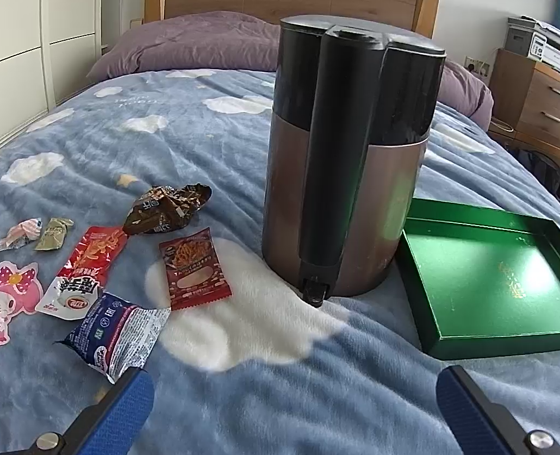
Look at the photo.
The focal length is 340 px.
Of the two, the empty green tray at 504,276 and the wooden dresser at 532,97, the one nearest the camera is the empty green tray.
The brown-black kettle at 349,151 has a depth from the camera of 0.168 meters.
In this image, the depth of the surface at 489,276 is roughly 0.340 meters.
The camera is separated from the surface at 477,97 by 1.124 meters.
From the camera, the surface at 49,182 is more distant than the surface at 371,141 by 0.220 meters.
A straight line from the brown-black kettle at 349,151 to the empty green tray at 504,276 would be 0.309 meters long.
